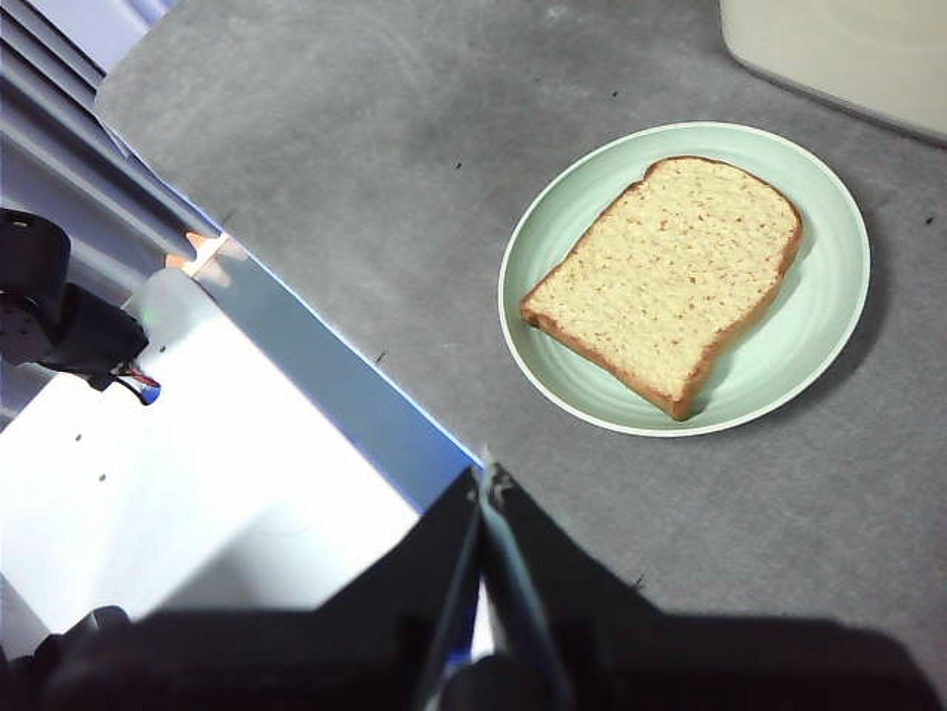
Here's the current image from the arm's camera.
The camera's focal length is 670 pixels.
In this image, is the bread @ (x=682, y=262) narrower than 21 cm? Yes.
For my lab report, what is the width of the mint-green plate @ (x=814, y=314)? 19.5 cm.
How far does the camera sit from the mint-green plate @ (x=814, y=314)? 35.1 cm.
